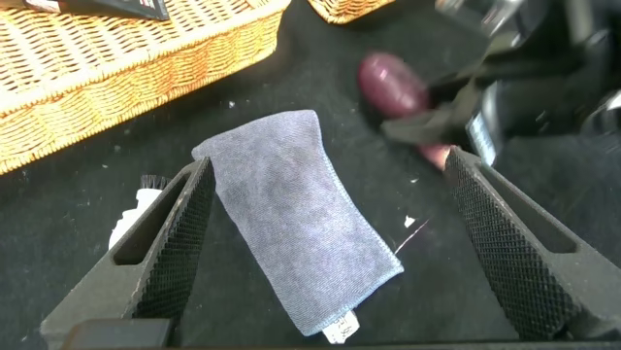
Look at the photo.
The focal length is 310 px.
What's the camera depth reading for the cloth near (326, 261)? Tell me briefly.
The scene depth at the cloth near (326, 261) is 9.6 inches.
The cloth near (326, 261) — how long is it? Answer in a sentence.
Based on the photo, the length of the cloth near (326, 261) is estimated at 6.6 inches.
